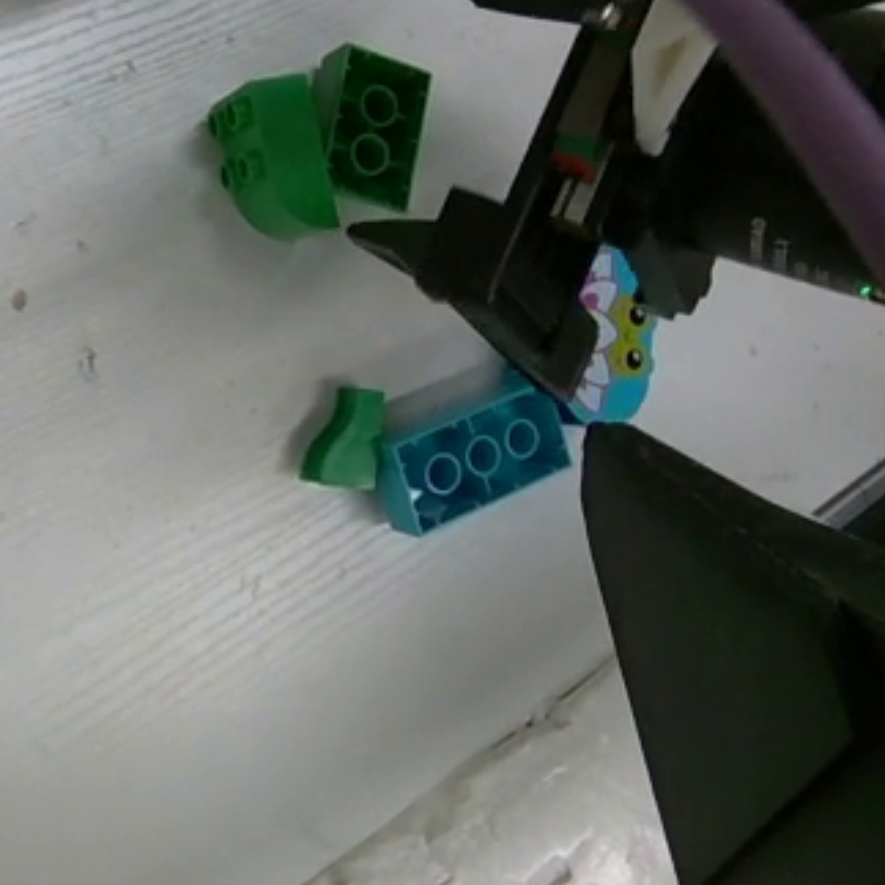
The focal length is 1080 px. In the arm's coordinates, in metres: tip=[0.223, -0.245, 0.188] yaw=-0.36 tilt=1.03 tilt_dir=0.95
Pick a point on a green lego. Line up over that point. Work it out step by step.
Green lego: at (275, 179)
Going straight down, the gripper lands at: (36, 437)
Offset right in the picture ≈ 0.062 m
Offset up in the picture ≈ 0.075 m
Picture right, in the arm's axes = (cos(yaw), sin(yaw)) = (cos(-0.36), sin(-0.36)) = (0.936, -0.352)
Picture up, in the arm's axes = (-sin(yaw), cos(yaw)) = (0.352, 0.936)
Move = offset right * picture right + offset up * picture up = 0.062 * (0.936, -0.352) + 0.075 * (0.352, 0.936) = (0.084, 0.048) m
Target = tip + move = (0.223, -0.245) + (0.084, 0.048) = (0.307, -0.197) m
Length of the move = sqrt(0.084^2 + 0.048^2) = 0.097 m
Already lined up (within 0.02 m)? 0.097 >= 0.02, so no
